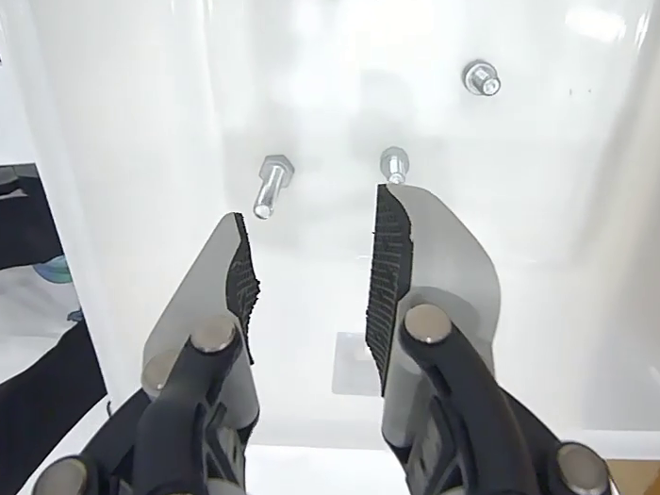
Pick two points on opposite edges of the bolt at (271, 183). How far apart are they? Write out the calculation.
Actual size ≈ 3.2 cm
Endpoints: (258, 217), (283, 154)
Size in the image = √((283 - 258)² + (217 - 154)²) = 68 px
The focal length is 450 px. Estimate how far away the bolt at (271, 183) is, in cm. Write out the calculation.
Distance from the camera = focal length · actual size / size in the image = 450 · 3.2 / 68 = 21.2 cm
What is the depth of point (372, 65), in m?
0.180
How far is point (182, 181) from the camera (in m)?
0.208
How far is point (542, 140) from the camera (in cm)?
19.2
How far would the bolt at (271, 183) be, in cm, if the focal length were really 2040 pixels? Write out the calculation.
Distance from the camera = focal length · actual size / size in the image = 2040 · 3.2 / 68 = 96.0 cm
